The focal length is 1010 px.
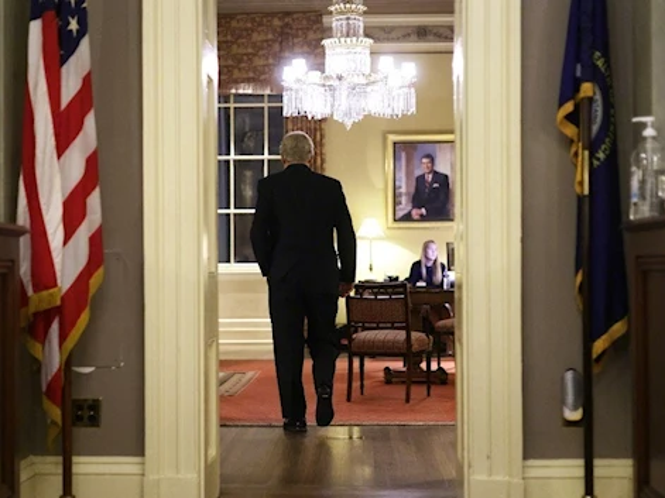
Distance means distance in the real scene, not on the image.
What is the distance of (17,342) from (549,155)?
208 centimetres

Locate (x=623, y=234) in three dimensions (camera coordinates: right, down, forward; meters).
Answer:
(1.08, -0.05, 3.76)

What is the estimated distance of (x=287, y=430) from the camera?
583 cm

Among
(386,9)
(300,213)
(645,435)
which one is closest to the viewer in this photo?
(645,435)

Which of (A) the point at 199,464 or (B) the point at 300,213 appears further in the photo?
(B) the point at 300,213

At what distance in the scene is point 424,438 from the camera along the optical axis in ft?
18.5

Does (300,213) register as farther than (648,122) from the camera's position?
Yes

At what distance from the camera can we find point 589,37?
3737 mm

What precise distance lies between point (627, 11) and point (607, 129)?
19.7 inches

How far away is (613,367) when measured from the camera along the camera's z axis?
3.90m

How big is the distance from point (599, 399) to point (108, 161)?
2128 mm

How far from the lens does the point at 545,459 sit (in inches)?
154

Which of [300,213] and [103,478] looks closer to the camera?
[103,478]

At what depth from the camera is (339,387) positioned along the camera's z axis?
26.1 feet

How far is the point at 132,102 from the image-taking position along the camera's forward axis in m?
3.98

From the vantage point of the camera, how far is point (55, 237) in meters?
3.67

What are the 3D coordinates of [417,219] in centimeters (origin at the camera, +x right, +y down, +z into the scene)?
(88, -31, 1054)

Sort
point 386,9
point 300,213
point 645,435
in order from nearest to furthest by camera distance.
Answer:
1. point 645,435
2. point 300,213
3. point 386,9

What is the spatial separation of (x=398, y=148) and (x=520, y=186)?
6760 millimetres

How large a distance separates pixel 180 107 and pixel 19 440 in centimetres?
138

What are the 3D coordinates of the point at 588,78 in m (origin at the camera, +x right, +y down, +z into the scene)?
(0.94, -0.63, 3.71)

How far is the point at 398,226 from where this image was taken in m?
10.5

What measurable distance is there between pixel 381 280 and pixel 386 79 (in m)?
2.57
